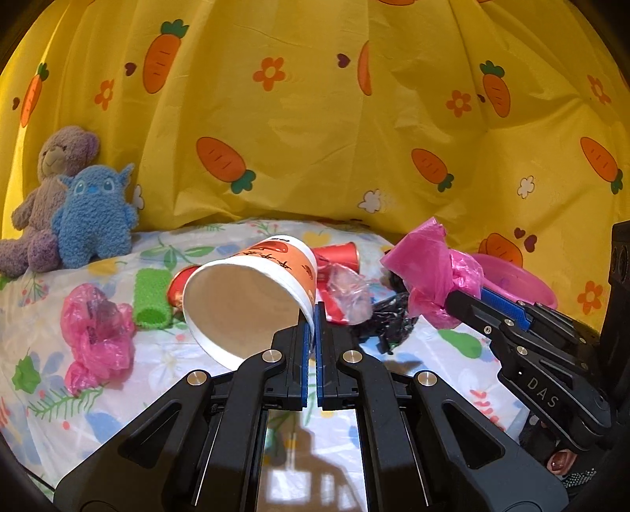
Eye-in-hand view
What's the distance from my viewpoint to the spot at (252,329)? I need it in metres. 0.145
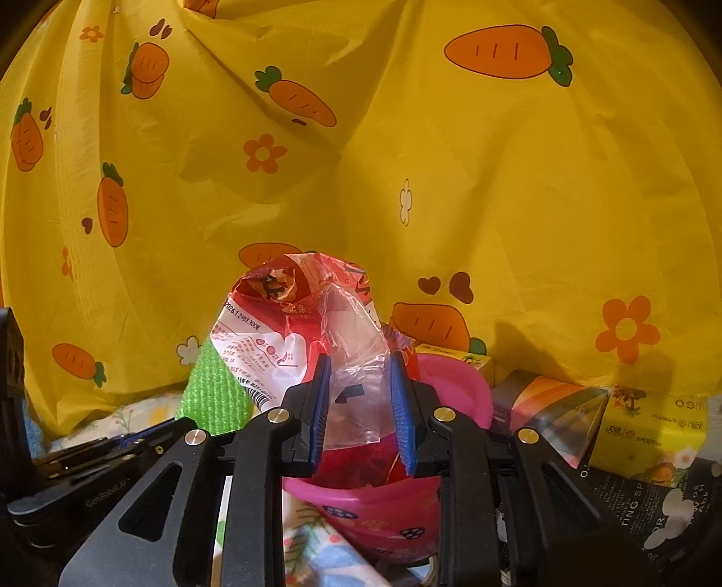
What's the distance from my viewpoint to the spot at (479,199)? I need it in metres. 0.311
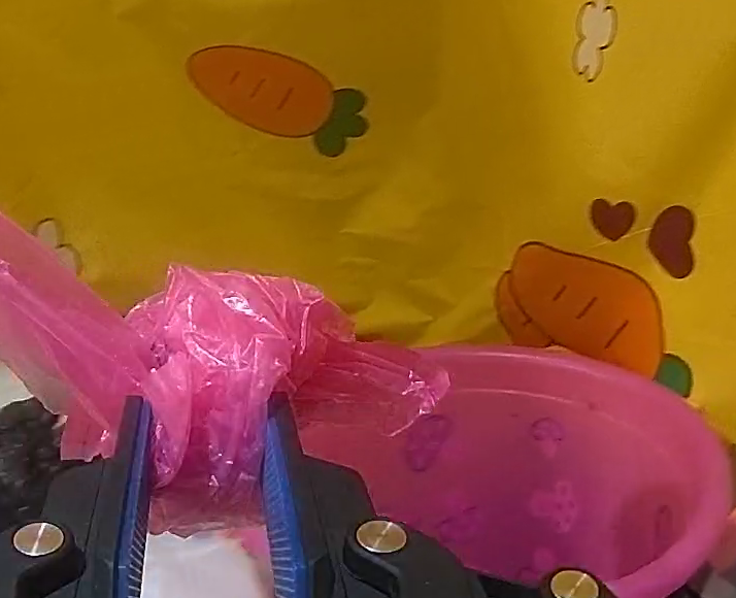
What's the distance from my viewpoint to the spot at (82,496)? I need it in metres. 0.085
